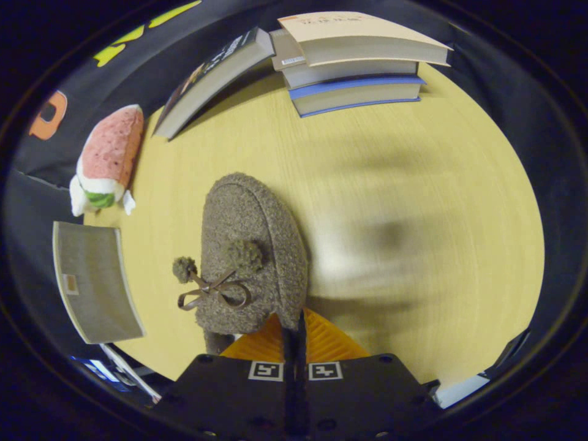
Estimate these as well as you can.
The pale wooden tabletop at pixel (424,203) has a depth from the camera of 15.3 cm.
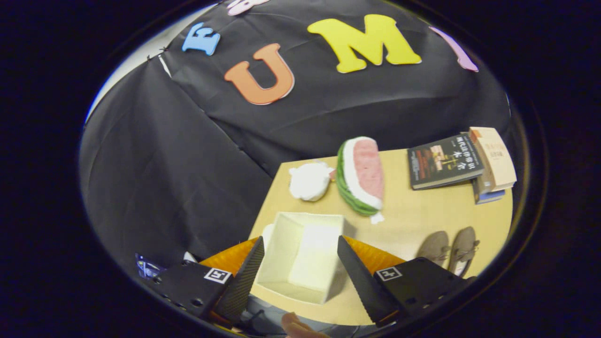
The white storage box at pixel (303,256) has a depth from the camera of 40.7 cm.
